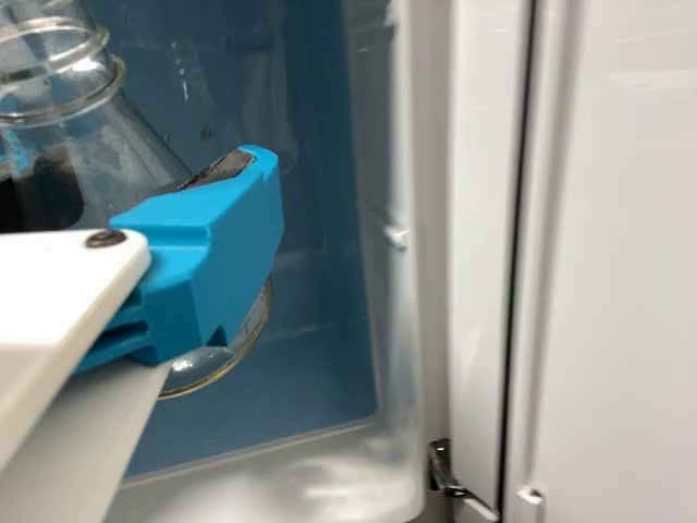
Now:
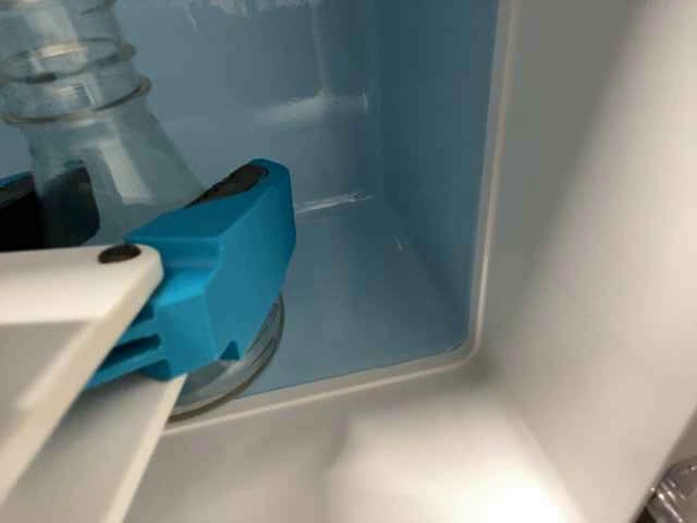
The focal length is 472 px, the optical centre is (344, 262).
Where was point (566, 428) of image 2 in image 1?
[407, 449]
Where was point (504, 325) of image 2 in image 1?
[387, 403]
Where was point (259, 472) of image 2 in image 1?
[262, 493]
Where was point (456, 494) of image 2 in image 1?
[366, 496]
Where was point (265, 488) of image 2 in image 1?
[265, 500]
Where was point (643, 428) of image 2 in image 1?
[418, 435]
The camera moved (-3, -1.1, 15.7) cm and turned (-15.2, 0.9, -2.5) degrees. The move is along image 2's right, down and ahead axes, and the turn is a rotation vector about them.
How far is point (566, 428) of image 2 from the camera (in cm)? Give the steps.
Match in image 1: (407, 449)
Lens distortion: small
With the camera's turn undone = (407, 449) rotated by (15.2, -0.9, 2.5) degrees = (391, 317)
Shift in x = 391 - 566 = -175 px
Pixels from centre = 391 - 344 = 47 px
Depth = (focal length * move right - pixels from centre * move ahead) / shift = (472 * (-3) - 47 * 15.7) / (-175) = (-1416 - 737.9) / (-175) = -2153.9 / (-175) = 12.3 cm
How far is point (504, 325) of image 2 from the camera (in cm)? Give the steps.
Match in image 1: (387, 403)
Lens distortion: small
With the camera's turn undone = (387, 403) rotated by (15.2, -0.9, 2.5) degrees = (375, 275)
Shift in x = 375 - 504 = -129 px
Pixels from centre = 375 - 344 = 31 px
Depth = (focal length * move right - pixels from centre * move ahead) / shift = (472 * (-3) - 31 * 15.7) / (-129) = (-1416 - 486.7) / (-129) = -1902.7 / (-129) = 14.7 cm
